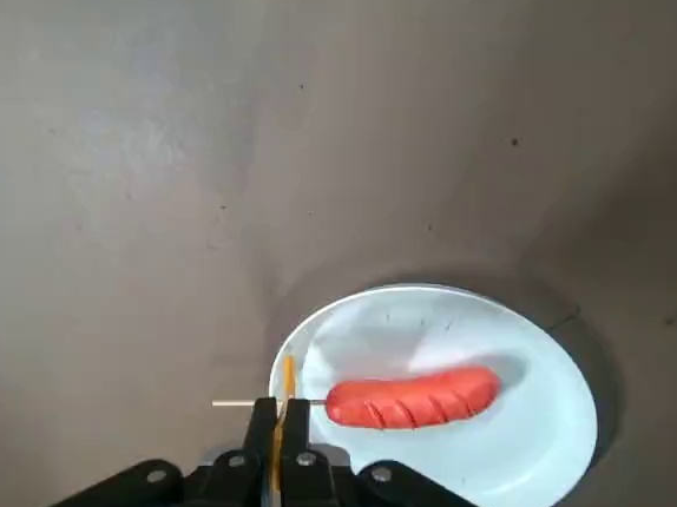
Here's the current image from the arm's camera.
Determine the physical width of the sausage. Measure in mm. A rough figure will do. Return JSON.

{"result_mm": 26}

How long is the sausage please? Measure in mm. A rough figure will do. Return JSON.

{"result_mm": 96}

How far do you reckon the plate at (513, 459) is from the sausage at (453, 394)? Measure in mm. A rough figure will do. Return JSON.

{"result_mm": 67}

